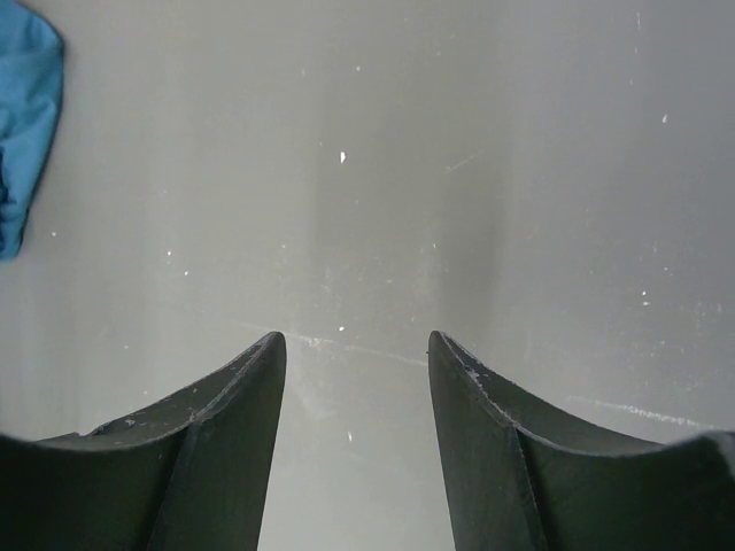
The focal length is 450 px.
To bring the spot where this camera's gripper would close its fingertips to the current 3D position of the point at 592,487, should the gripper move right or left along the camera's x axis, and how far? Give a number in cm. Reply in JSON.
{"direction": "right", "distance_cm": 2.8}

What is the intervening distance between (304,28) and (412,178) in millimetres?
117

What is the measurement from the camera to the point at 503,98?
23.7cm

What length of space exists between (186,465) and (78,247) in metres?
0.379

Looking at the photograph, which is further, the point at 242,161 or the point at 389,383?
the point at 242,161

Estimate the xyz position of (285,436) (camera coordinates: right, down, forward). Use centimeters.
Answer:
(-5.7, 11.0, 31.4)

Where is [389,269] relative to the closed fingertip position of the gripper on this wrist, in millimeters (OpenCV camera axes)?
(17, -26, 123)

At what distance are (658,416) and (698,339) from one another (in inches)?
1.72

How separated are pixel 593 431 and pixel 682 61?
21.4 cm

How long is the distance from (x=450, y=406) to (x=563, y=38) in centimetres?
20.4

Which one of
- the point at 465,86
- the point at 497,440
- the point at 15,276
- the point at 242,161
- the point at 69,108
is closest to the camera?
the point at 497,440

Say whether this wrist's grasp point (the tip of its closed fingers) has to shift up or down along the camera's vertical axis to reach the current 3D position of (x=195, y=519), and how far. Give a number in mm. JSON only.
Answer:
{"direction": "down", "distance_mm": 17}

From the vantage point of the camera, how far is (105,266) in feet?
1.191

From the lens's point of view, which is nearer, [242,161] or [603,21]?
[603,21]

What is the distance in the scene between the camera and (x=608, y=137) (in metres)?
0.221

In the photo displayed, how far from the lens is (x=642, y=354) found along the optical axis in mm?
227

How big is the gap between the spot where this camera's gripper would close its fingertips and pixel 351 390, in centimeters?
15.1

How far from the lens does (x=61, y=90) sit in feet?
1.177

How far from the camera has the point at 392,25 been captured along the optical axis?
25.5 cm

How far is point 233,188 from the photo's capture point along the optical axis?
0.307 m

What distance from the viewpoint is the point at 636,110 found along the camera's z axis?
8.50 inches

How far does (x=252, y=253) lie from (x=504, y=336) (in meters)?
0.173

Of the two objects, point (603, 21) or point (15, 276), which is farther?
point (15, 276)

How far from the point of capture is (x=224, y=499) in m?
0.083

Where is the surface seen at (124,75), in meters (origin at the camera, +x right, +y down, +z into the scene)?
(-0.182, -0.153, 0.333)

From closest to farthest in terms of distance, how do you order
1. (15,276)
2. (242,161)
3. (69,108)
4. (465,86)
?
(465,86), (242,161), (69,108), (15,276)

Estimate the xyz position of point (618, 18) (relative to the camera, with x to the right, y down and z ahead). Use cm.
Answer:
(12.1, -12.6, 21.4)
